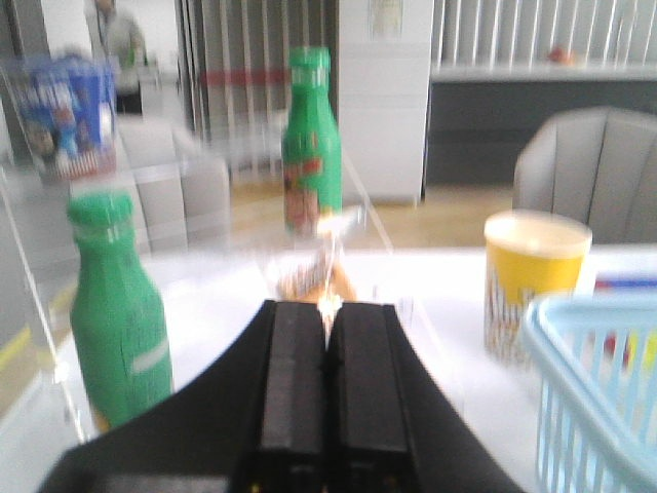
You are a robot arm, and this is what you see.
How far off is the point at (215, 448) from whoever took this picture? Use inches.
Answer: 2.6 inches
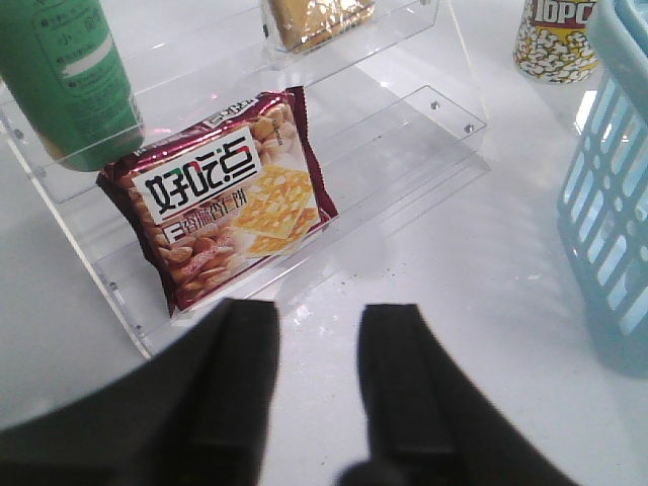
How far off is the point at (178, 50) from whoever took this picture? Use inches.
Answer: 23.5 inches
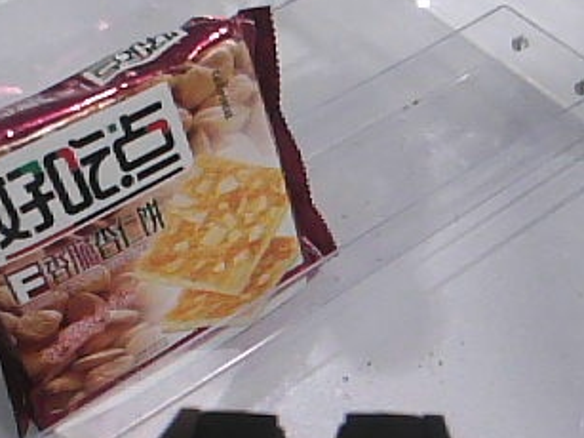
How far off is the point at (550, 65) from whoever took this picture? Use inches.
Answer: 20.3 inches
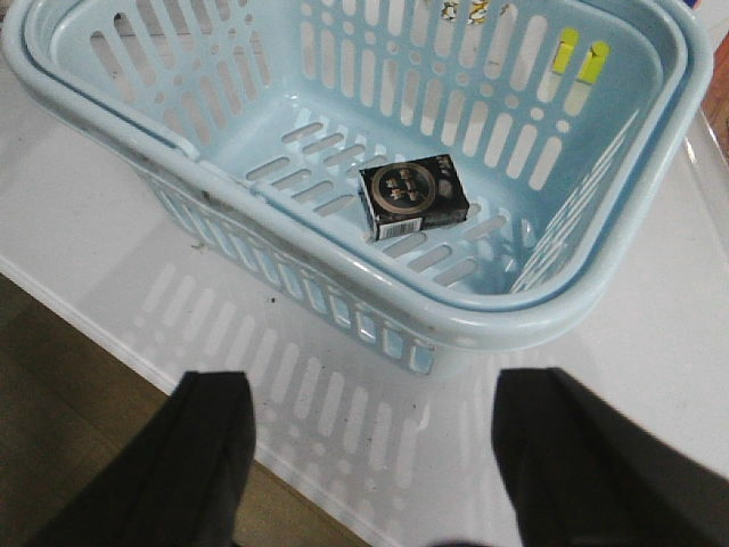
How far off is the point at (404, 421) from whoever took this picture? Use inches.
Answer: 14.6 inches
